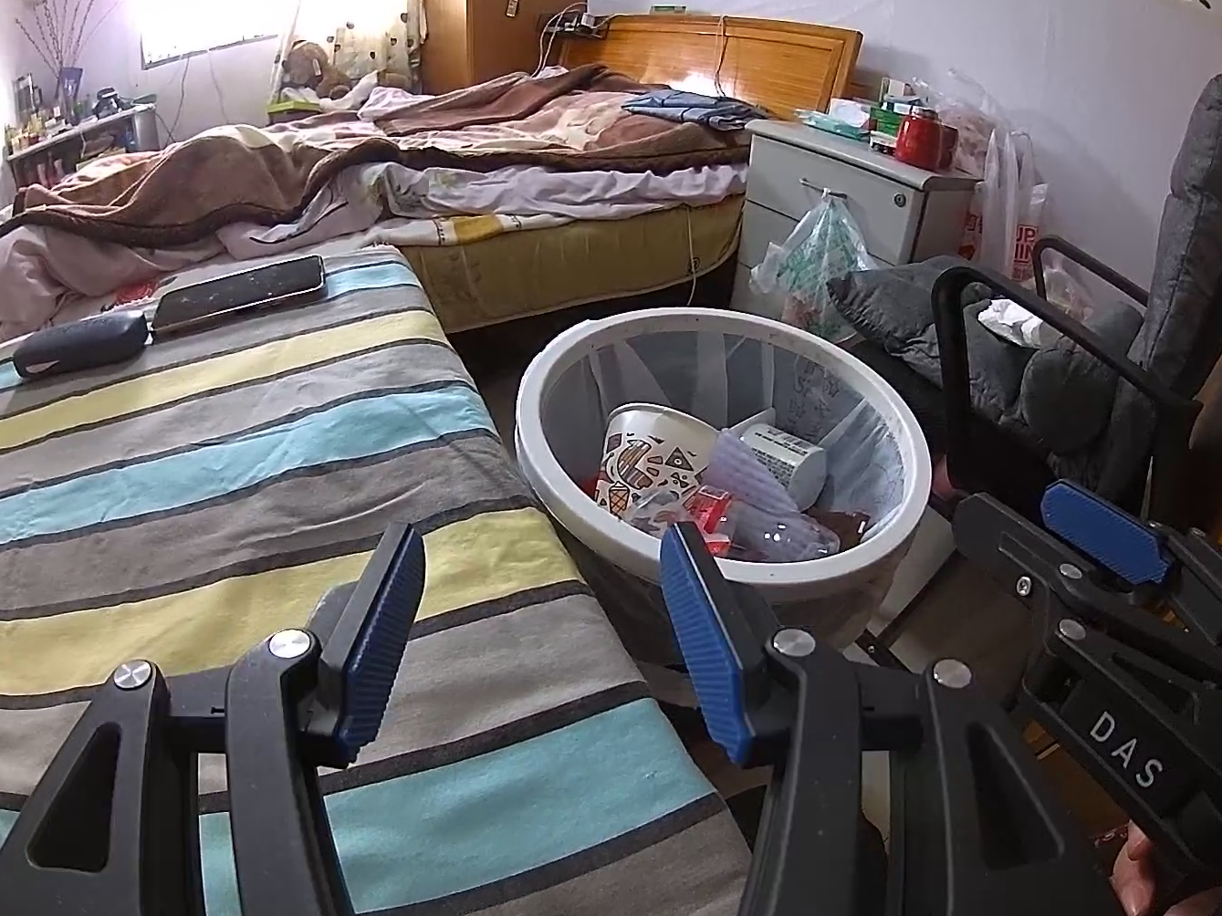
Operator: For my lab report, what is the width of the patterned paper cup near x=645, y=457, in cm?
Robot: 5.5
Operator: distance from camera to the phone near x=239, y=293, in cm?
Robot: 41.8
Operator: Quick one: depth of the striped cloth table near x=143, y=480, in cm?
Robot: 24.9
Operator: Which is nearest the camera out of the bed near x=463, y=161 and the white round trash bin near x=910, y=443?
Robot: white round trash bin
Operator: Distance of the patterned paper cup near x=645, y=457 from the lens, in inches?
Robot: 11.5
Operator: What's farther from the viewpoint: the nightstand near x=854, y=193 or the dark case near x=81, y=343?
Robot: nightstand
